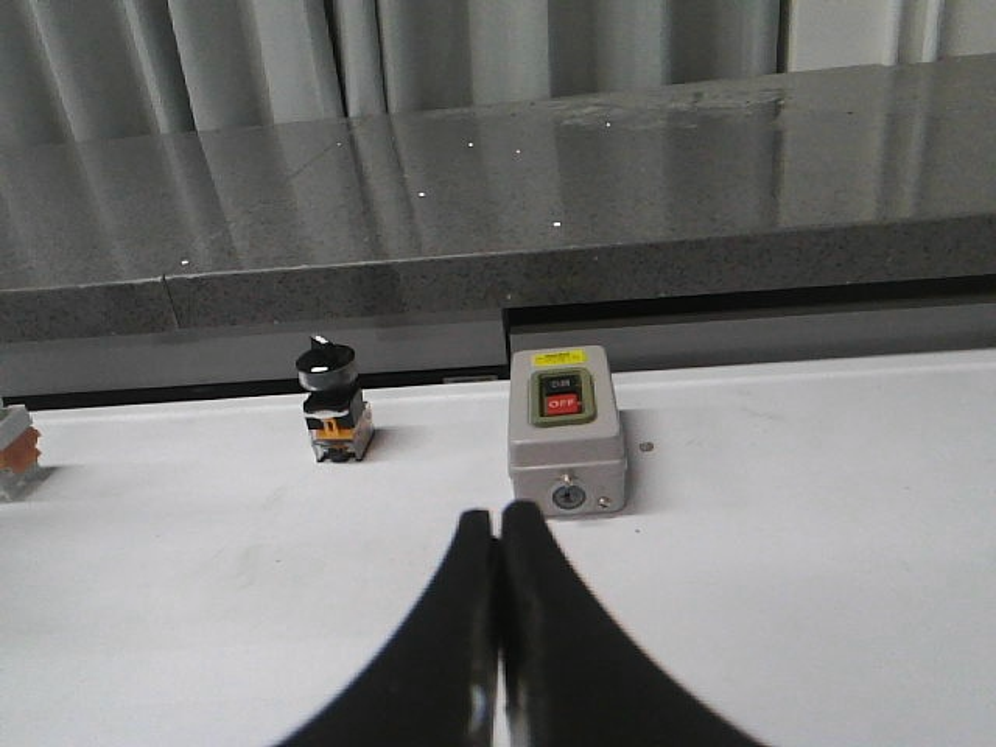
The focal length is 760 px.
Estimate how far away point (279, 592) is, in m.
0.372
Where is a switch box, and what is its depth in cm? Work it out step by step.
Location: (565, 431)
Opposite edges: (510, 435), (620, 427)
Span in the image = √((620 - 510)² + (435 - 427)²) = 110 px
Real span ≈ 5.4 cm
Depth = focal length × real span / span in the image = 760 × 5.4 / 110 = 37.3 cm
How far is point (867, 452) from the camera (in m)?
0.420
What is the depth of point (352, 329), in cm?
52.8
